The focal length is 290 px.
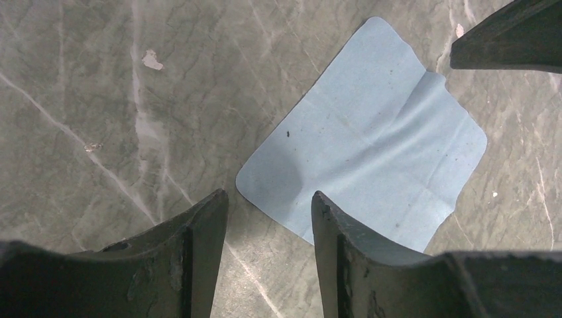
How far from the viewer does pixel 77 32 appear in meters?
0.125

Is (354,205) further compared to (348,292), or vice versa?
(354,205)

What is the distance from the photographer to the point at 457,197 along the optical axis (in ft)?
0.675

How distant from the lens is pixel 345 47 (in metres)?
0.166

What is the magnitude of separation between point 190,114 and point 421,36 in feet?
0.498

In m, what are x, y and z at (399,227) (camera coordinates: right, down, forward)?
(0.080, 0.045, 0.192)

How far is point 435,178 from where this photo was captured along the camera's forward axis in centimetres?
19.8

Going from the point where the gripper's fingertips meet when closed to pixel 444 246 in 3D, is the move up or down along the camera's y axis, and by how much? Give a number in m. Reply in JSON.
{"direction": "down", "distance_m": 0.045}

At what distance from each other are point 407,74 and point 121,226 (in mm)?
187

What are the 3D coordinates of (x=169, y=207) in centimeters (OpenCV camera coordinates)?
(-5.7, 2.4, 14.5)

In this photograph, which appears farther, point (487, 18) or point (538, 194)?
point (538, 194)

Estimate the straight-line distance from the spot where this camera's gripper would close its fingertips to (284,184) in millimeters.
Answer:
17

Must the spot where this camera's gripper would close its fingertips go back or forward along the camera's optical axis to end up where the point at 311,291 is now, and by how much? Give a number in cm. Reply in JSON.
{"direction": "forward", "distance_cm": 2.8}

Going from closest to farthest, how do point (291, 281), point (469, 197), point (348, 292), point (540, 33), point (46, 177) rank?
1. point (348, 292)
2. point (540, 33)
3. point (46, 177)
4. point (291, 281)
5. point (469, 197)

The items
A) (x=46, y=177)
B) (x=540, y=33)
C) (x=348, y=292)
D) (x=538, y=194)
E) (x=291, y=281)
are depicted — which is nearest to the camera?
(x=348, y=292)

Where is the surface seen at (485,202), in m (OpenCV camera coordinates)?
(0.157, 0.032, 0.216)

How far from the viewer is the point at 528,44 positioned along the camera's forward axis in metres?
0.103

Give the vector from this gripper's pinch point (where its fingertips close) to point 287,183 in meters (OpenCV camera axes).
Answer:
(0.010, -0.004, 0.015)

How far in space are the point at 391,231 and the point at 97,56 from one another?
0.194 metres

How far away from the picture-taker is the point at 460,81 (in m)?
0.196

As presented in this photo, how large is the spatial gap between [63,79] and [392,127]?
177 millimetres

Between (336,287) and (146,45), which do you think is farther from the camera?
(146,45)

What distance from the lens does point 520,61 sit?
10.8 cm

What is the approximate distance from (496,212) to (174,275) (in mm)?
245

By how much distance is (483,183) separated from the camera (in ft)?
0.700

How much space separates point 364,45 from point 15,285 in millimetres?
180

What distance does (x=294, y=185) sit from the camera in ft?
0.543
